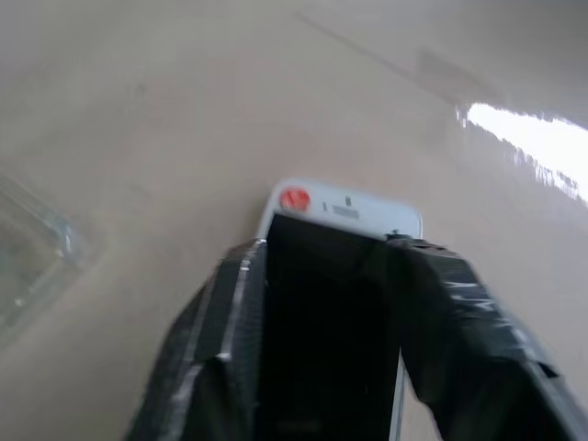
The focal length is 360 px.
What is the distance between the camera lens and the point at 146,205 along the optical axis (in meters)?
0.139

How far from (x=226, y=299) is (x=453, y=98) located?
185 millimetres

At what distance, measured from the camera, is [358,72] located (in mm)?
202

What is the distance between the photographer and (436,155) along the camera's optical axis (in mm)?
177

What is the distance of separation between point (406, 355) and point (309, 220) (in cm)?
5.8

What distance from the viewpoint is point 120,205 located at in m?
0.138

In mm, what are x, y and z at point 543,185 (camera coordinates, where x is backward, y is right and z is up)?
(-175, 125, 17)

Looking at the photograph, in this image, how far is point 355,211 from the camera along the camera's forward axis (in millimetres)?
132

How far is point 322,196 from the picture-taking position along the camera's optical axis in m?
0.136

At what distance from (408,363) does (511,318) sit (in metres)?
0.027

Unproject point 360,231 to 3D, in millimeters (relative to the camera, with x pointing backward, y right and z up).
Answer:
(-125, 25, -4)

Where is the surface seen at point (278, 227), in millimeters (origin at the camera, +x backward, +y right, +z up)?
(-129, -4, -3)

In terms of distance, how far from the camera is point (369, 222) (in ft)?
0.423

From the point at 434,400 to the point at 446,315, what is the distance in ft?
0.062

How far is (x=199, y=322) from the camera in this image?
65 mm

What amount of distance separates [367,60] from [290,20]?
53 millimetres

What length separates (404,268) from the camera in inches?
3.27
